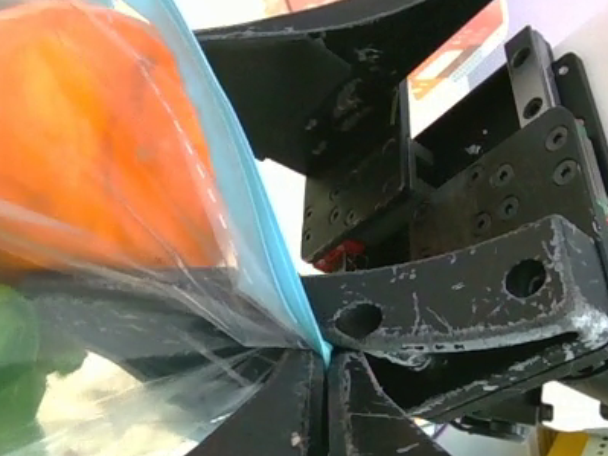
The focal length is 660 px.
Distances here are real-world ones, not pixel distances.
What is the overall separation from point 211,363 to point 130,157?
0.049m

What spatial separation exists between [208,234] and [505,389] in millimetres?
71

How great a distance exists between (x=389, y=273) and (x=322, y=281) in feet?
0.048

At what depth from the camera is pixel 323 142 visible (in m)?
0.221

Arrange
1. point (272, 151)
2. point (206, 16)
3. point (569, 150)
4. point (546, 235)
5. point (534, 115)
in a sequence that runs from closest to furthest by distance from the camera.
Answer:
point (546, 235) < point (569, 150) < point (534, 115) < point (272, 151) < point (206, 16)

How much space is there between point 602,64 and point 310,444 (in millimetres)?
121

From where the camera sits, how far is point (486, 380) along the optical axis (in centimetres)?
13.1

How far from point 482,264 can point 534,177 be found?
35mm

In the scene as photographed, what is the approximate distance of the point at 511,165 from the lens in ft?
0.509

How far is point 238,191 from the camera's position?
0.453 feet

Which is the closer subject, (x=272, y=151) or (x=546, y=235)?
(x=546, y=235)

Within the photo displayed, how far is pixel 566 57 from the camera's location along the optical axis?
0.551 feet

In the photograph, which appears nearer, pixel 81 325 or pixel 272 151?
pixel 81 325

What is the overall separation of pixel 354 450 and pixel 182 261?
0.069 meters

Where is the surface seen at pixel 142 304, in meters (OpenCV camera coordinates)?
(-0.035, 0.017, 0.143)

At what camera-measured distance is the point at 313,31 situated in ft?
0.624

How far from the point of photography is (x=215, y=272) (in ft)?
0.452

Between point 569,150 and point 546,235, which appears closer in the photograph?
point 546,235

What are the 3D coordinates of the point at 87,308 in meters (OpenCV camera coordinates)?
(-0.048, 0.018, 0.147)

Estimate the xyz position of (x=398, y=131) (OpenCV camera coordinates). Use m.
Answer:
(0.028, -0.028, 0.195)

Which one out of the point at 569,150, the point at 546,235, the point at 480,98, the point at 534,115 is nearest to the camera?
the point at 546,235

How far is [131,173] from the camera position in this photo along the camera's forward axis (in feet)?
0.485

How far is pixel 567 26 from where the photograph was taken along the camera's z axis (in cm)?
70.8
